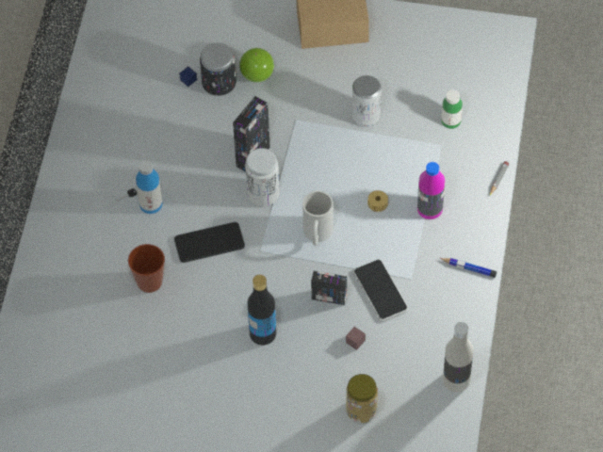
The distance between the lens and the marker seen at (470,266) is 4.87 m.
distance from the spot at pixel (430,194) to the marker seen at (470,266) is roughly 0.19 m
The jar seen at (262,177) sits 4.87 m from the camera.
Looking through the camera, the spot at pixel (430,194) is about 4.86 m away.
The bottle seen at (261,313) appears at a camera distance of 4.67 m.
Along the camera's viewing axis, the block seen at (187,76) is 5.14 m out.
